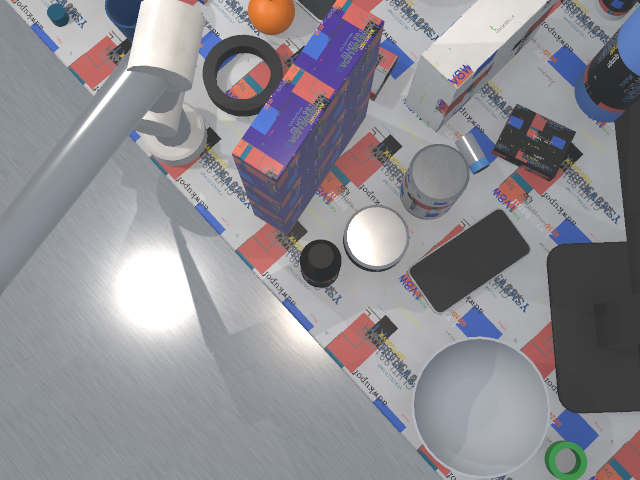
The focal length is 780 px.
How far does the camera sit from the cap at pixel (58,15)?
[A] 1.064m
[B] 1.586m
A
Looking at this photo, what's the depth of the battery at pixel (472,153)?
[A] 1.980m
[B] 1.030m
B
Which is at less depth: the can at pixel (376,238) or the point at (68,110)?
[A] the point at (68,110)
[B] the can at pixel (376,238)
B
